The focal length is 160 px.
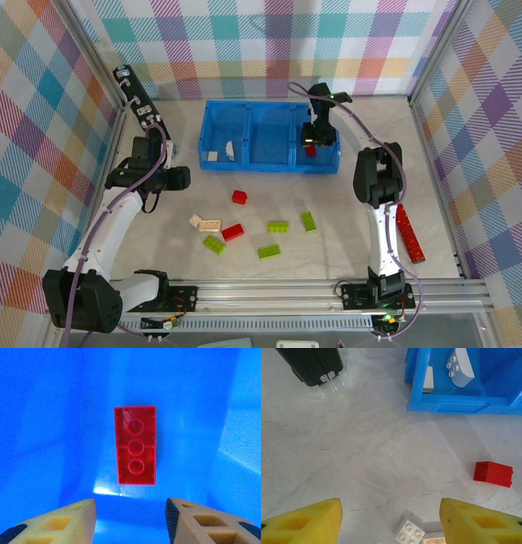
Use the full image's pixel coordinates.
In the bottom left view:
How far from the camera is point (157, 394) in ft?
0.438

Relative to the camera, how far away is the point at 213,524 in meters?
0.070

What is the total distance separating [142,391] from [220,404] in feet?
0.211

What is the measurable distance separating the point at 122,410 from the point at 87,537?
87mm

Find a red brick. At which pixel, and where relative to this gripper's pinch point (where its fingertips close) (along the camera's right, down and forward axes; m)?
(135, 446), offset (0.004, -0.036, 0.038)

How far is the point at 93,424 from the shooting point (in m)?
0.149

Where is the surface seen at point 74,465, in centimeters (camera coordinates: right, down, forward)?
(-5.0, 1.8, 14.9)

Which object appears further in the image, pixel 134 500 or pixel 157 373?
pixel 134 500

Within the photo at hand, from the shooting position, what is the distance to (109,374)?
134 millimetres

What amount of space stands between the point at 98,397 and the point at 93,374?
0.019 metres

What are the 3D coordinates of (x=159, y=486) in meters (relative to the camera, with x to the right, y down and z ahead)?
(0.030, 0.039, 0.156)

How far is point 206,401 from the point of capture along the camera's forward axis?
0.129 m

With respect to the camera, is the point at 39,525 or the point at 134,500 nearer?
the point at 39,525

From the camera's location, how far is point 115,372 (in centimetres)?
13.3

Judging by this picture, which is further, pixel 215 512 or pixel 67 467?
pixel 67 467

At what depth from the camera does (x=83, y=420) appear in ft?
0.489

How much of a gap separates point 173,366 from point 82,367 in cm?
7.6

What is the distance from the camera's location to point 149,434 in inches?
5.02
